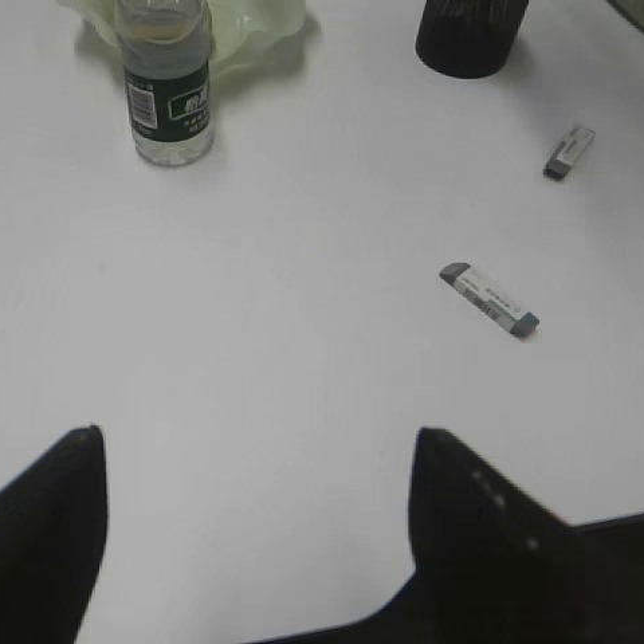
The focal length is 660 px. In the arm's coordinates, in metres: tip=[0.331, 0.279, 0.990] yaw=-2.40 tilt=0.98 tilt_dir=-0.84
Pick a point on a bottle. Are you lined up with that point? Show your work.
Bottle: at (165, 34)
Going straight down, the gripper lands: below the image
Error right in the image ≈ -0.052 m
Error up in the image ≈ 0.325 m
Image right, in the arm's axes = (cos(yaw), sin(yaw)) = (cos(-2.40), sin(-2.40)) = (-0.737, -0.675)
Image up, in the arm's axes = (-sin(yaw), cos(yaw)) = (0.675, -0.737)
Move = error right × image right + error up × image up = -0.052 × (-0.737, -0.675) + 0.325 × (0.675, -0.737) = (0.258, -0.204) m
Target = tip + move = (0.331, 0.279) + (0.258, -0.204) = (0.589, 0.075) m
Length of the move = √(0.258² + (-0.204)²) = 0.329 m
Lined up (within 0.02 m)? 0.329 ≥ 0.02, so no
